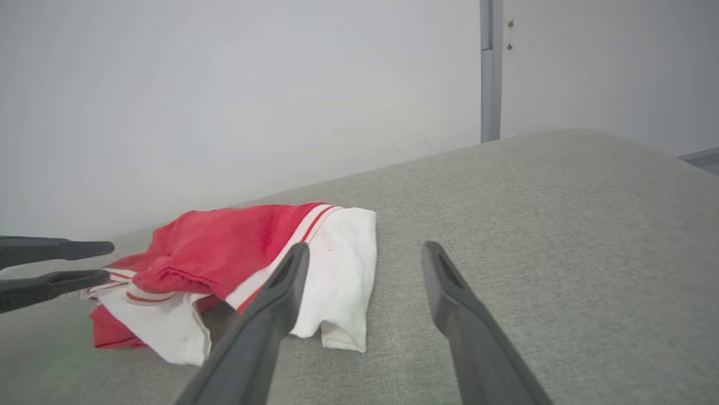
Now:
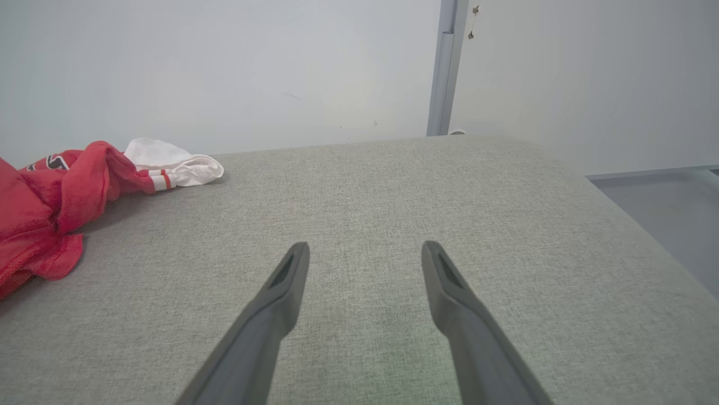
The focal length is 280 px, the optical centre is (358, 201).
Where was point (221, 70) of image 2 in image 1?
[292, 114]
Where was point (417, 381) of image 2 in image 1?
[553, 335]
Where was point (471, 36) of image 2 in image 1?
[509, 47]
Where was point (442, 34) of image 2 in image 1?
[482, 51]
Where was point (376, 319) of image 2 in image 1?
[495, 288]
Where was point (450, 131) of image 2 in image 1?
[503, 139]
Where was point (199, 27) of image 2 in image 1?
[273, 82]
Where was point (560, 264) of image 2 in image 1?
[664, 225]
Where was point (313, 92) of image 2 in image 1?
[370, 121]
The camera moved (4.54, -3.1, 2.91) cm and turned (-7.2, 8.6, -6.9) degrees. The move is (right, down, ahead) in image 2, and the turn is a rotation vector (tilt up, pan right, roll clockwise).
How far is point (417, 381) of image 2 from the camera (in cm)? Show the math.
In image 1: (553, 335)
Lens distortion: small
Corrected for the turn = (553, 335) rotated by (7.2, -8.6, 6.9) degrees = (476, 302)
Parallax in y = 302 - 381 = -79 px
Pixels from centre = 302 - 201 = 101 px
Depth = (focal length · move down - pixels from centre · move ahead) / parallax = (280 · (-3.1) - 101 · 2.91) / (-79) = (-868 - 293.91) / (-79) = -1161.91 / (-79) = 14.7 cm
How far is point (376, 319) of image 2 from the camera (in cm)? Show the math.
In image 1: (495, 288)
Lens distortion: small
Corrected for the turn = (495, 288) rotated by (7.2, -8.6, 6.9) degrees = (435, 259)
Parallax in y = 259 - 319 = -60 px
Pixels from centre = 259 - 201 = 58 px
Depth = (focal length · move down - pixels from centre · move ahead) / parallax = (280 · (-3.1) - 58 · 2.91) / (-60) = (-868 - 168.78) / (-60) = -1036.78 / (-60) = 17.3 cm
